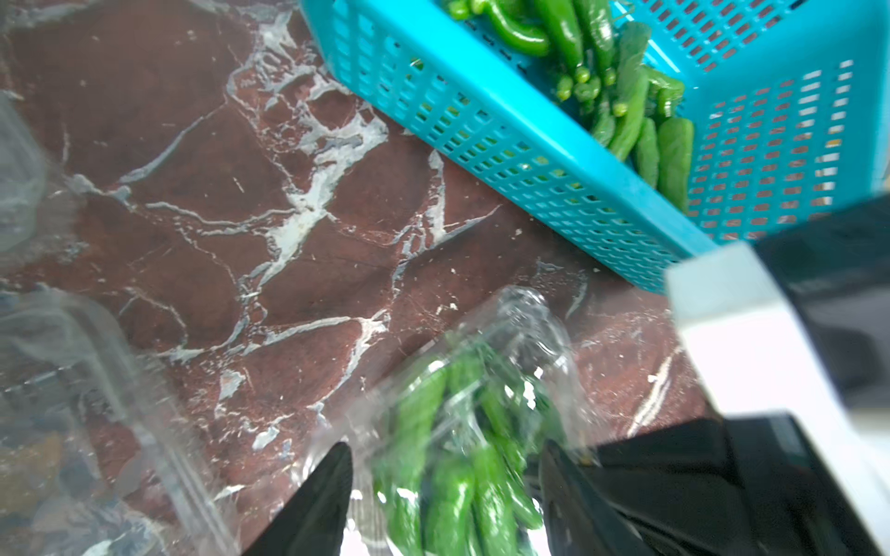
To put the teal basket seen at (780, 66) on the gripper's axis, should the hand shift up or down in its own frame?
Up.

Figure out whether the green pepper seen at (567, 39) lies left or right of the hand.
Right.

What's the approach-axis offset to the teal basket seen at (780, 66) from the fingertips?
Roughly 21.4 cm.

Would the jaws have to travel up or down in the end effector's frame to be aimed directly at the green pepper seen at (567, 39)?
Up.

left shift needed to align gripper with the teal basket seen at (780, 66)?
No.

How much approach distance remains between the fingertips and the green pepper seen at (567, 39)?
Roughly 17.1 cm.

